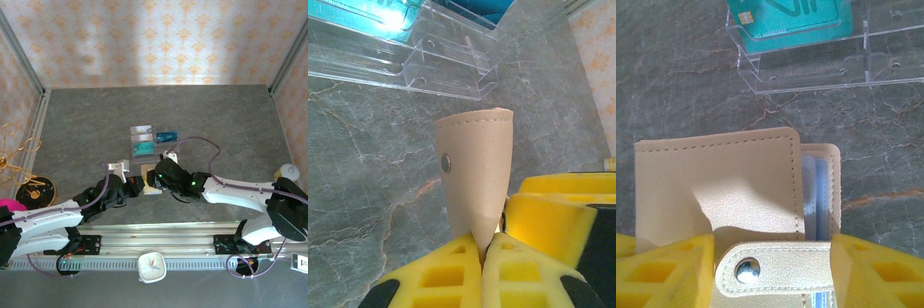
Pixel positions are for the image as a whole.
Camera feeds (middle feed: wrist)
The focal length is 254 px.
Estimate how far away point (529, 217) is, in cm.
9.6
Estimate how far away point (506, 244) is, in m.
0.08
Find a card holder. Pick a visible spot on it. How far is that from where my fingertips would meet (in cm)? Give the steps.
Where the fingertips would meet: at (487, 247), depth ≈ 9.4 cm
Card holder: at (474, 163), depth ≈ 8.1 cm
Forward = object depth − fingertip depth = 8.1 − 9.4 = -1.3 cm
Right of the fingertips ≈ -0.4 cm
Down from the fingertips ≈ -3.2 cm
Straight-line distance = √(forward² + right² + down²) = √((-1.3)² + (-0.4)² + (-3.2)²) = 3.5 cm
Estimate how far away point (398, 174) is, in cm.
19.2
